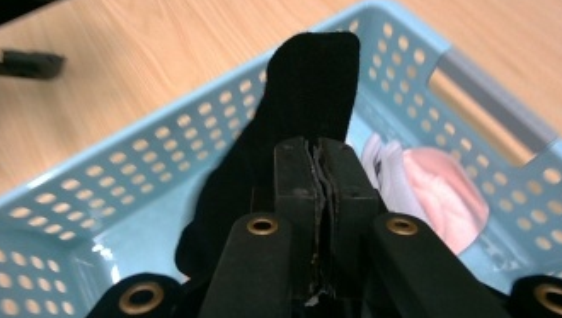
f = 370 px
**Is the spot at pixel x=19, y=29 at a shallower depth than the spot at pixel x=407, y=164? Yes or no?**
no

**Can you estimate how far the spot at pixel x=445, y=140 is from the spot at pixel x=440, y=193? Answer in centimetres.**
about 3.9 centimetres

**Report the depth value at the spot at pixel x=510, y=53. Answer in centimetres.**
about 33.0 centimetres

